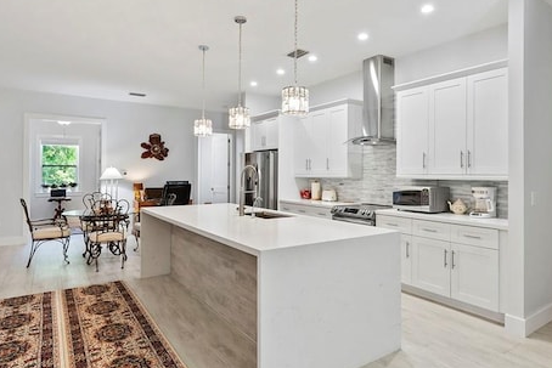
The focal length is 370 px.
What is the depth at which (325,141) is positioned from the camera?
5351 mm

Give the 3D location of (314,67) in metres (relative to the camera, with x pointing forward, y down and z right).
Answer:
(5.05, -1.65, 0.54)

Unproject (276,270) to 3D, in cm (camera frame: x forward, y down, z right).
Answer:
(205, 47, 1)

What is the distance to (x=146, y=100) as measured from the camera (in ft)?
24.7

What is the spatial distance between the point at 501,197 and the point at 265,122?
3.87 metres

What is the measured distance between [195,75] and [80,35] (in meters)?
1.83

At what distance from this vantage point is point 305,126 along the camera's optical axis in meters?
5.70

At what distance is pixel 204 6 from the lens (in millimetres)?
3193

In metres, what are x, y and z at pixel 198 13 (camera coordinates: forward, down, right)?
(3.35, -1.58, -0.71)

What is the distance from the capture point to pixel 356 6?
10.3 feet

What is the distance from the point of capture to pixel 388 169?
478 centimetres

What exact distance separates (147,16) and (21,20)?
1.27m

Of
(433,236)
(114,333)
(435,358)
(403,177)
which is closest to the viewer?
(435,358)

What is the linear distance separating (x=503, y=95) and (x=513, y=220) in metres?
1.13

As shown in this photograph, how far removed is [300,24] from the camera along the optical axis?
11.7ft

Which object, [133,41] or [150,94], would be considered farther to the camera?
[150,94]

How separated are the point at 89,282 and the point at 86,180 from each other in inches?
238

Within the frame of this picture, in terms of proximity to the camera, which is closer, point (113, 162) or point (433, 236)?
point (433, 236)

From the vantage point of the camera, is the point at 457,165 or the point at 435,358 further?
the point at 457,165

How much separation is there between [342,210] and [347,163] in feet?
2.66

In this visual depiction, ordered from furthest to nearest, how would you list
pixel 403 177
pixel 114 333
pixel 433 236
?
pixel 403 177, pixel 433 236, pixel 114 333

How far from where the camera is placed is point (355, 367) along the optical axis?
2417mm
